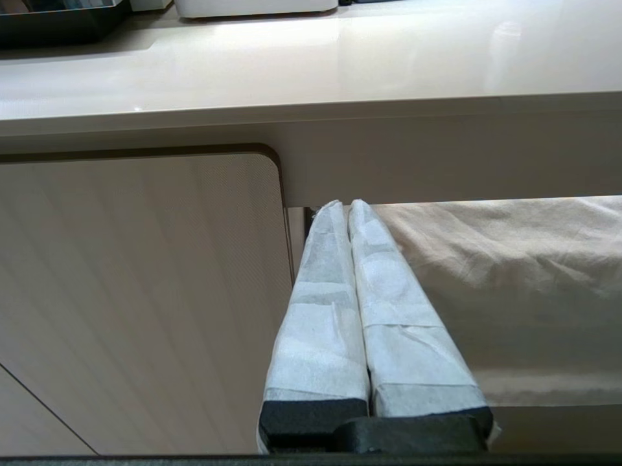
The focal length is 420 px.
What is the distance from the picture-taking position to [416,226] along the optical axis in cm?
65.1

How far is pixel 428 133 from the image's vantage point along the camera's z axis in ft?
1.104

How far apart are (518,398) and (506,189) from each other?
0.432 meters

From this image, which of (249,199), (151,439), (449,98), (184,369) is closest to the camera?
(449,98)

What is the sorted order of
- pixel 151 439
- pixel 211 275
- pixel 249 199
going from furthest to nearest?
pixel 151 439 > pixel 211 275 > pixel 249 199

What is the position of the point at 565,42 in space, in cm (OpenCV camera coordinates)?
(23.5, -17.6, 38.7)

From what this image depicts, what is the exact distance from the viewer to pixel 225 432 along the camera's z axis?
71.3 centimetres

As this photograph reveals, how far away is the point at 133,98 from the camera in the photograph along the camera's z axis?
340 millimetres

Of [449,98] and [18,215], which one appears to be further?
[18,215]

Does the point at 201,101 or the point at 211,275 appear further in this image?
the point at 211,275

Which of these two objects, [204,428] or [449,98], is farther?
[204,428]

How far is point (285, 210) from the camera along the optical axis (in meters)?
0.388

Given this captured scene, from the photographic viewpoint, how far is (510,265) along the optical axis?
0.627 m

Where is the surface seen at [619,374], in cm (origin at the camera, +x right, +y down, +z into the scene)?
(48.6, 22.4, 65.5)

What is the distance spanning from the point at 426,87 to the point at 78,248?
35.5cm

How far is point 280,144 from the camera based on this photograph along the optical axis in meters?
0.345

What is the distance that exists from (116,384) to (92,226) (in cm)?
31.6

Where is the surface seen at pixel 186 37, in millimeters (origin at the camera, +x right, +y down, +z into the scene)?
(-133, -208, 450)

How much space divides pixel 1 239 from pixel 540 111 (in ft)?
1.626

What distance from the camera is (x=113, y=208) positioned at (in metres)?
0.377

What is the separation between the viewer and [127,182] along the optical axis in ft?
1.174

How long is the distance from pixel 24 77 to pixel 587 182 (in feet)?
1.708

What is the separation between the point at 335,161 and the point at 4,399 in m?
0.653
